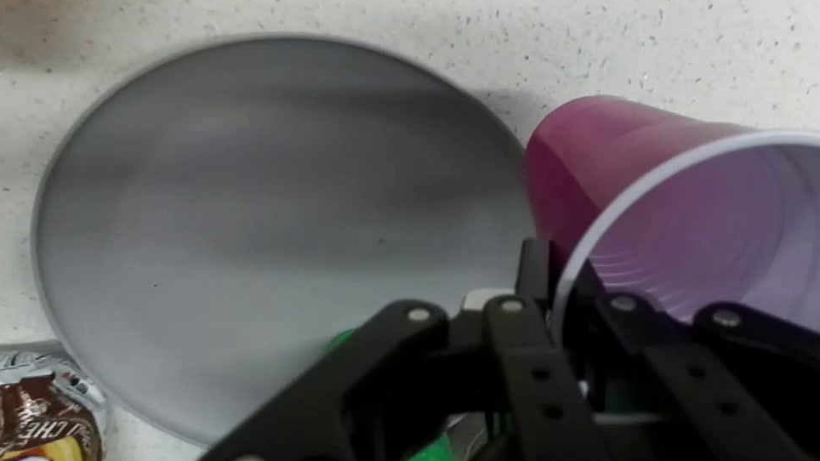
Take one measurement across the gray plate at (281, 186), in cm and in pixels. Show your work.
Physical size ≈ 24.5 cm
Edges: (52, 324), (474, 100)
Size in the image = √((474 - 52)² + (324 - 100)²) = 478 px
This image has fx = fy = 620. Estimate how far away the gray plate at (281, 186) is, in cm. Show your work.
Distance = focal length · physical size / size in the image = 620 · 24.5 / 478 = 31.8 cm
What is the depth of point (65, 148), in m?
0.276
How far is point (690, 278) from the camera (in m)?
0.213
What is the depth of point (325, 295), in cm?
34.2
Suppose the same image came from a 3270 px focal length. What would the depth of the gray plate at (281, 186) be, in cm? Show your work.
Distance = focal length · physical size / size in the image = 3270 · 24.5 / 478 = 167.6 cm
